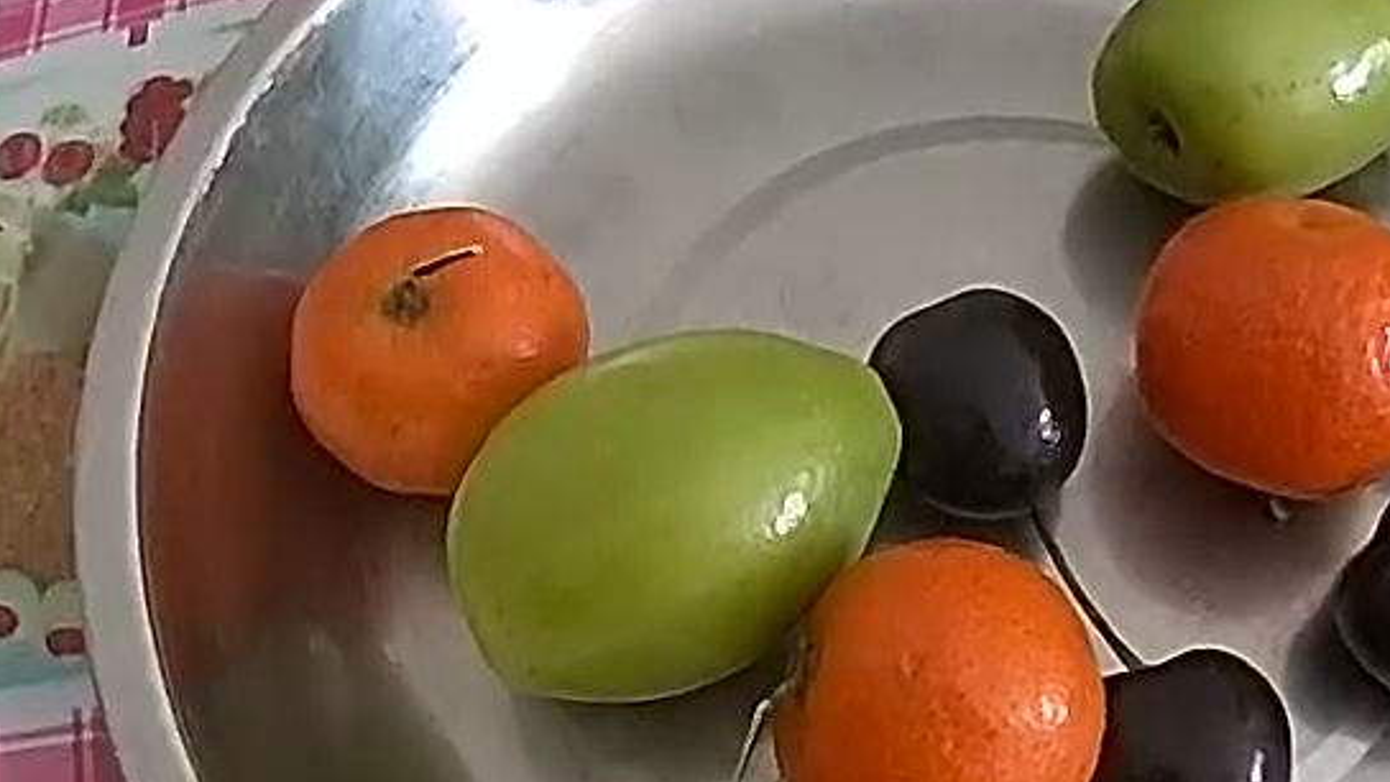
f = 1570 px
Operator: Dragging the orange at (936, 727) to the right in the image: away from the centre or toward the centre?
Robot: away from the centre
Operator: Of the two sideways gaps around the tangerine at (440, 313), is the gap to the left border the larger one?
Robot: no
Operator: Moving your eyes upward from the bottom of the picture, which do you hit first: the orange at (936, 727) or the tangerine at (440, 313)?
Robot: the orange
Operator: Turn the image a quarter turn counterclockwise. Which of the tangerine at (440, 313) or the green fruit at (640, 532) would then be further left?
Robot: the tangerine
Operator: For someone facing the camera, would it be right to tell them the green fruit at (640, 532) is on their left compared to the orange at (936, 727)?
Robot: no
